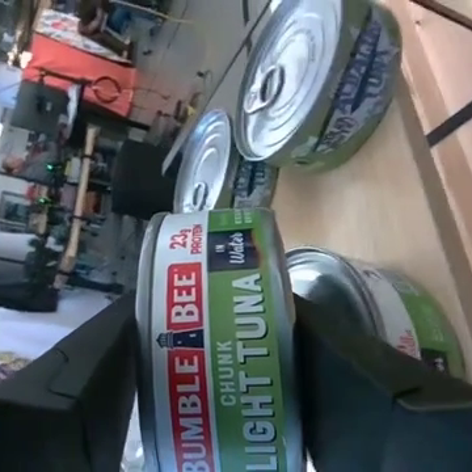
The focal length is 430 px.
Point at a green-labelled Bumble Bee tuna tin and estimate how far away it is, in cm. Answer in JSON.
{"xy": [214, 354], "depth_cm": 8.2}
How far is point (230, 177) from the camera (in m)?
0.240
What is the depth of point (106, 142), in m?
4.160
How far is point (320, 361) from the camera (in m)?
0.079
